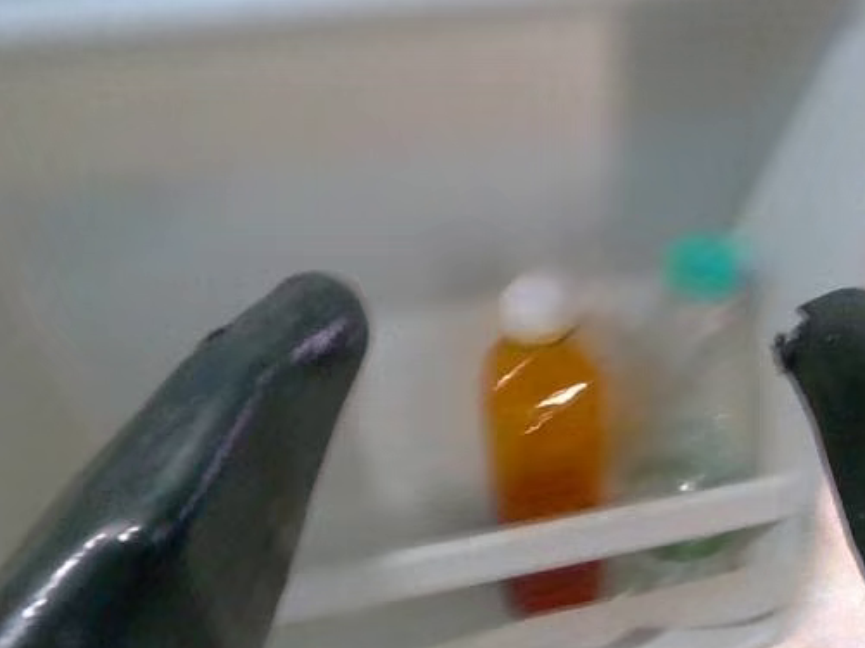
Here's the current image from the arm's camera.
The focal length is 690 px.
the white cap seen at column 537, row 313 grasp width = 32 millimetres.
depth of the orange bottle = 302 millimetres.
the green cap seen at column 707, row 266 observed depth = 274 millimetres.
